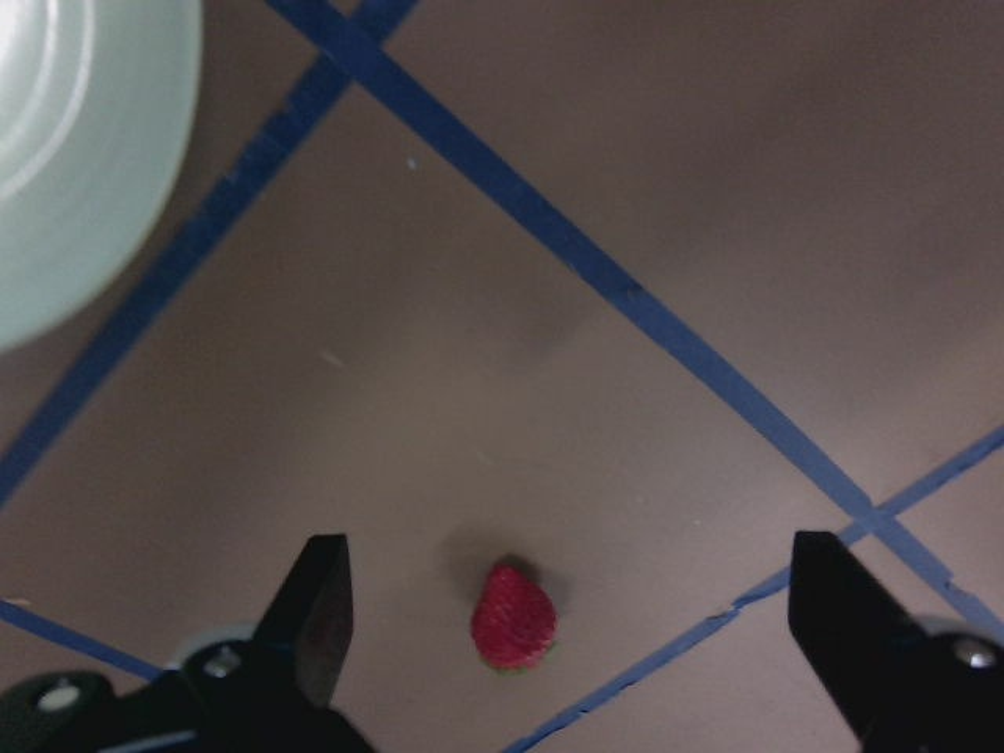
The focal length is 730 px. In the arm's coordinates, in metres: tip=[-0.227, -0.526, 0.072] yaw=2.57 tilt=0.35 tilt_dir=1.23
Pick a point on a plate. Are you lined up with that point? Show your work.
Plate: pixel (99, 74)
Going straight down, the gripper lands at: (535, 370)
Error right in the image ≈ -0.098 m
Error up in the image ≈ 0.090 m
Image right, in the arm's axes = (cos(yaw), sin(yaw)) = (cos(2.57), sin(2.57)) = (-0.841, 0.541)
Image up, in the arm's axes = (-sin(yaw), cos(yaw)) = (-0.541, -0.841)
Move = error right × image right + error up × image up = -0.098 × (-0.841, 0.541) + 0.090 × (-0.541, -0.841) = (0.034, -0.129) m
New position = tip + move = (-0.227, -0.526) + (0.034, -0.129) = (-0.193, -0.655) m
Distance to move = √(0.034² + (-0.129)²) = 0.133 m
Lined up (within 0.02 m)? 0.133 ≥ 0.02, so no
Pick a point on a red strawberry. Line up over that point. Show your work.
Red strawberry: pixel (513, 623)
Going straight down, the gripper lands at: (535, 370)
Error right in the image ≈ -0.010 m
Error up in the image ≈ -0.092 m
Image right, in the arm's axes = (cos(yaw), sin(yaw)) = (cos(2.57), sin(2.57)) = (-0.841, 0.541)
Image up, in the arm's axes = (-sin(yaw), cos(yaw)) = (-0.541, -0.841)
Move = error right × image right + error up × image up = -0.010 × (-0.841, 0.541) + (-0.092) × (-0.541, -0.841) = (0.058, 0.072) m
New position = tip + move = (-0.227, -0.526) + (0.058, 0.072) = (-0.169, -0.454) m
Distance to move = √(0.058² + 0.072²) = 0.092 m
Lined up before the move (within 0.02 m)? 0.092 ≥ 0.02, so no
